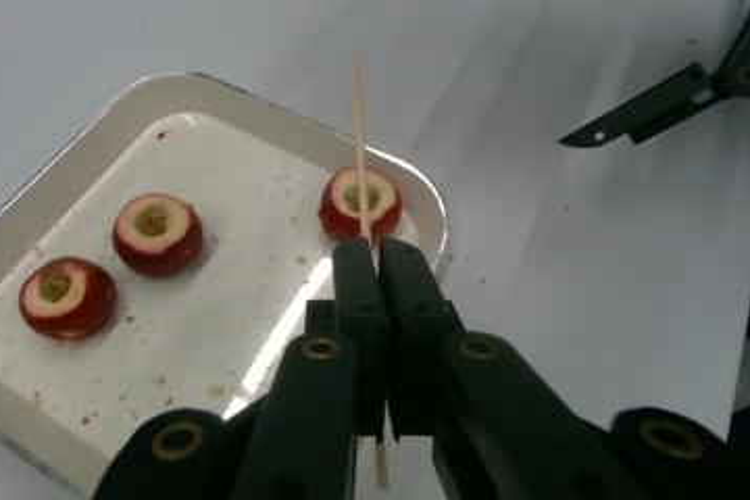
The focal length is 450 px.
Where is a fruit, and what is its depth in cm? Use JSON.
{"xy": [67, 292], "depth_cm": 15.2}
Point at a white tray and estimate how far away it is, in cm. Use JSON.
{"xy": [190, 140], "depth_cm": 20.3}
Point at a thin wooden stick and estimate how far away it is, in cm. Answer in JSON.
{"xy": [361, 167], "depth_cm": 14.9}
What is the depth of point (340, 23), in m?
0.24
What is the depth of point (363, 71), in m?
0.23
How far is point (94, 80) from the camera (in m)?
0.22
